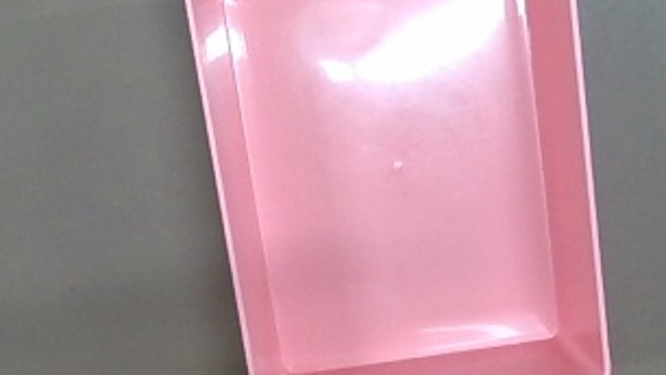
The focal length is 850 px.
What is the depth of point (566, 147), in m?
0.57
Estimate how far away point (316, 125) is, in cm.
63.0
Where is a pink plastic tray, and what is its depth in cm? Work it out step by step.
Position in the image: (386, 62)
Opposite edges: (220, 193), (586, 138)
Apparent span = √((586 − 220)² + (193 − 138)²) = 370 px
True span ≈ 24.5 cm
Distance from the camera = focal length × true span ÷ apparent span = 850 × 24.5 ÷ 370 = 56.3 cm
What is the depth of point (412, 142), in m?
0.63
